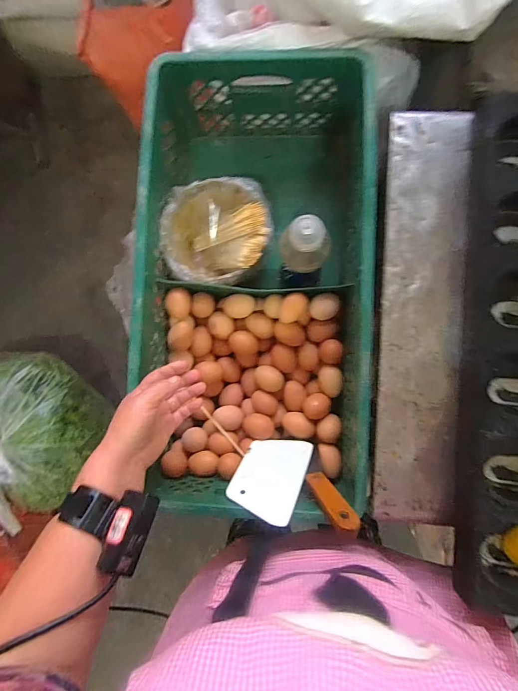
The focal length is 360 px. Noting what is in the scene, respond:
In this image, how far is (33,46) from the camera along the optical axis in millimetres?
1300

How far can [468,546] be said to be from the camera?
1.410 feet

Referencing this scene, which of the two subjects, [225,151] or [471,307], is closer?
[471,307]

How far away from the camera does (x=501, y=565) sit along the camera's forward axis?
427 millimetres

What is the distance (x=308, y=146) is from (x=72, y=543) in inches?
27.27

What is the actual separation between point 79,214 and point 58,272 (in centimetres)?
23.0

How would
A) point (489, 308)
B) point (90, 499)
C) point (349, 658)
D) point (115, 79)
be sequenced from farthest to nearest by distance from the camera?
point (115, 79)
point (489, 308)
point (90, 499)
point (349, 658)

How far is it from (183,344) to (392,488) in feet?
1.20

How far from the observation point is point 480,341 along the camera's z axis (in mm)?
447

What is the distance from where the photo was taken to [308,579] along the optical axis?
0.36 meters

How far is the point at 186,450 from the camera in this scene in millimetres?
614

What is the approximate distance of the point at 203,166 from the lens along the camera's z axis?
28.24 inches

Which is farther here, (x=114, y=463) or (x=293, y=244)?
(x=293, y=244)

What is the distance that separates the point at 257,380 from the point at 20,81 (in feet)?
5.22

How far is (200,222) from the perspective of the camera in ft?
2.04

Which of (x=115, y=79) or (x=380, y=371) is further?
(x=115, y=79)

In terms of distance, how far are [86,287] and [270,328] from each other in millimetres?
1037

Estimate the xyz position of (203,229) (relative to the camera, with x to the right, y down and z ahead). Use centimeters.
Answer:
(-9.5, -19.8, 62.3)

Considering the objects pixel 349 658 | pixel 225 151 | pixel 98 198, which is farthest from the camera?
pixel 98 198

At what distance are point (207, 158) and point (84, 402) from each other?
78.7 centimetres

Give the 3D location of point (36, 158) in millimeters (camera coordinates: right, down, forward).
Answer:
(-861, -724, 1405)

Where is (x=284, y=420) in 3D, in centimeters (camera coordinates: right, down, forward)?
(4.2, 12.4, 60.0)

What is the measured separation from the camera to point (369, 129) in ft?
1.66
